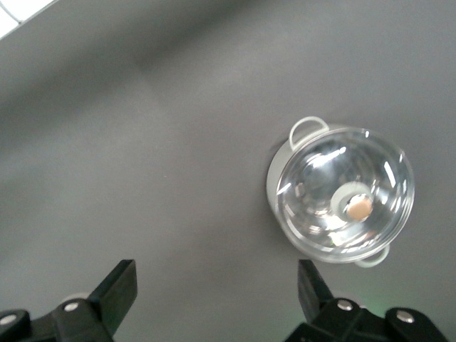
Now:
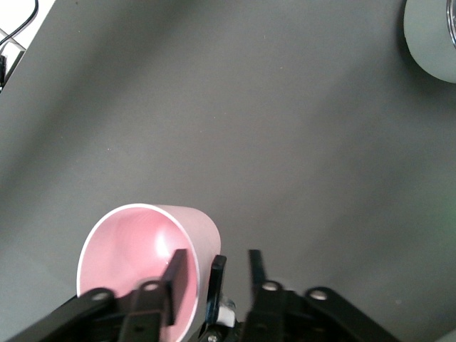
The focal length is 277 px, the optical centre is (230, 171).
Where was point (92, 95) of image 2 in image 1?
out of view
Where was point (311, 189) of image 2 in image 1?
[168, 285]
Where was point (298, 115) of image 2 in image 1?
[170, 219]
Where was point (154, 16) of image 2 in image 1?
[64, 100]
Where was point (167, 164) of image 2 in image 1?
[42, 226]
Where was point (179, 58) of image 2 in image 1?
[77, 140]
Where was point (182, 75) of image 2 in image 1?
[76, 155]
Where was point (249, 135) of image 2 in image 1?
[123, 223]
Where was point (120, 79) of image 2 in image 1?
[18, 140]
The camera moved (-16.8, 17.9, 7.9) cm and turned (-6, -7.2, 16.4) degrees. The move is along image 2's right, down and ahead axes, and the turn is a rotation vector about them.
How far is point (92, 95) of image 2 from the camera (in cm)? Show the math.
Same point in image 1: out of view, so can't triangulate
Depth by eye ≈ 57.3 cm
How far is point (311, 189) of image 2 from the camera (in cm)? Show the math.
Same point in image 1: (168, 285)
Lens distortion: small
With the camera's turn undone = (168, 285) rotated by (6, 7.2, -16.4) degrees = (234, 259)
Parallax in x = 234 - 311 = -77 px
Pixels from centre = 234 - 230 = 4 px
Depth = (focal length × move right - pixels from centre × move ahead) / parallax = (277 × (-16.8) - 4 × 7.9) / (-77) = (-4653.6 - 31.6) / (-77) = -4685.2 / (-77) = 60.8 cm
